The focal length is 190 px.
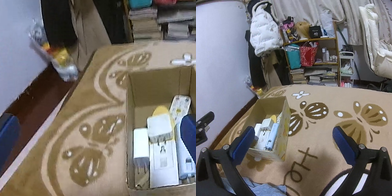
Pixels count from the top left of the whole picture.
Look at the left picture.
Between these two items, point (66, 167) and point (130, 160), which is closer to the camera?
point (130, 160)

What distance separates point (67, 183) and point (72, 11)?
3.330ft

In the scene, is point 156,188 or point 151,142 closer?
point 156,188

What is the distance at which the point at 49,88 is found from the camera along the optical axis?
1.404 m

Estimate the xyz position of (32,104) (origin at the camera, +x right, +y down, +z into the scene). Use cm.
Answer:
(-45.8, 5.4, 130.7)

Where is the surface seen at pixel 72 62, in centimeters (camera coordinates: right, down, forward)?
(-17.5, -24.1, 129.9)

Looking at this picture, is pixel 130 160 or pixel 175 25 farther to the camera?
pixel 175 25

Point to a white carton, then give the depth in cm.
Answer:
(162,164), 30.7 cm

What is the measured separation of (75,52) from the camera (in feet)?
4.153

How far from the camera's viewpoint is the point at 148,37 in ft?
4.072

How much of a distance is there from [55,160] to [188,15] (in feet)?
3.841

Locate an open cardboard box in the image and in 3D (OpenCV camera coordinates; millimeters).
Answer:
(157, 89), at (132, -17, 413)

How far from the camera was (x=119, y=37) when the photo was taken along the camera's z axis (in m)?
1.321

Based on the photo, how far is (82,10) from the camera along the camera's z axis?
3.679 feet

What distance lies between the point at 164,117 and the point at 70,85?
106.7cm

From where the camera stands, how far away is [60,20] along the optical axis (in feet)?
3.523

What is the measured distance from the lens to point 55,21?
107.1 cm

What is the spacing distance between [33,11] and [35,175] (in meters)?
1.124

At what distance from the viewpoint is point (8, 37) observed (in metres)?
1.058
